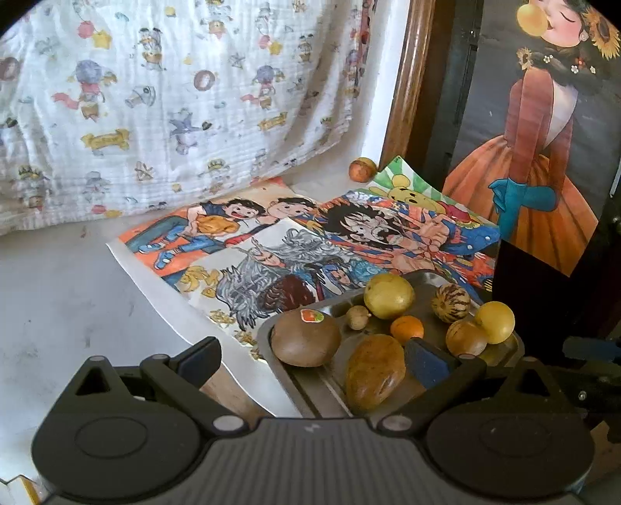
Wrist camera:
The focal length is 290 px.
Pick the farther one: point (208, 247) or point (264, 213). point (264, 213)
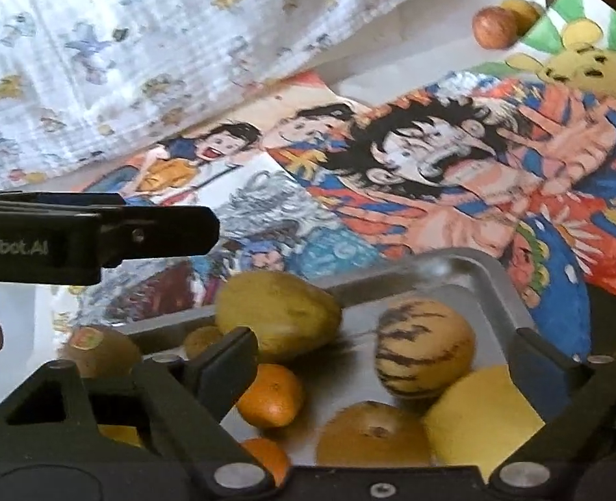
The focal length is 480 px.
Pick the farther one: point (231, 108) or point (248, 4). point (231, 108)
